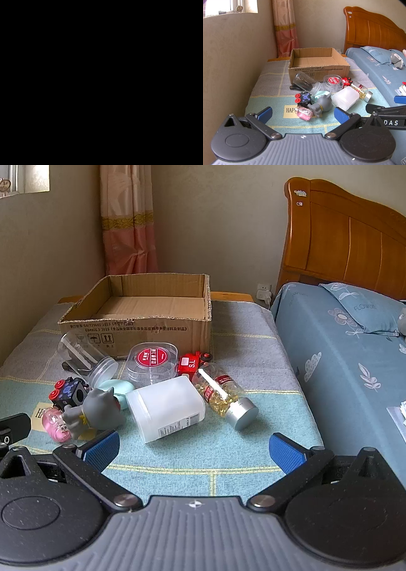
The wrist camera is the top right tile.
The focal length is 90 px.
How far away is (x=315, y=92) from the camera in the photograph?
0.312 m

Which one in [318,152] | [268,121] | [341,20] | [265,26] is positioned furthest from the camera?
[341,20]

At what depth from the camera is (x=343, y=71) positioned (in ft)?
1.197

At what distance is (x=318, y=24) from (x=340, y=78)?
1.101 meters

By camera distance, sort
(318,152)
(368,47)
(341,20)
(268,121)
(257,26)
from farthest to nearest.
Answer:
(341,20) → (368,47) → (257,26) → (268,121) → (318,152)

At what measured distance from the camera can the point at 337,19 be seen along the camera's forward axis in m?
1.024

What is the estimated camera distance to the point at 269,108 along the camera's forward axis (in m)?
0.125

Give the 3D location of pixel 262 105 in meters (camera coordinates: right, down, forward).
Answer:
(-0.150, 0.072, 0.316)

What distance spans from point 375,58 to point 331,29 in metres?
0.723

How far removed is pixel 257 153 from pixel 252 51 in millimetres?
574

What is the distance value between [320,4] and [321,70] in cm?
116.3

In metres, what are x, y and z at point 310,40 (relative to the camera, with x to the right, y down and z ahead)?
(0.092, -0.639, 1.245)

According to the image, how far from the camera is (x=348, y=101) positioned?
0.858 ft

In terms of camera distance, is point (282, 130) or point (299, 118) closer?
point (282, 130)

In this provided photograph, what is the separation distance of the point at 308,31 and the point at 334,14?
0.466 m

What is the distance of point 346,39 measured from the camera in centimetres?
107.2

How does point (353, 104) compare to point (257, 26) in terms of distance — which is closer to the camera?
point (353, 104)

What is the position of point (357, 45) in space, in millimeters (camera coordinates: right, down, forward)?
(745, -551, 1082)

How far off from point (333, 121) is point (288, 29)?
0.929 meters

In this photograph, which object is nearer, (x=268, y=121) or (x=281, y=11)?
(x=268, y=121)

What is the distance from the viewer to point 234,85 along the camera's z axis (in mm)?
322

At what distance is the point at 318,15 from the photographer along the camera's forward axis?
1.008 meters

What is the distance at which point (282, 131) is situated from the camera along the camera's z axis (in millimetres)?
241
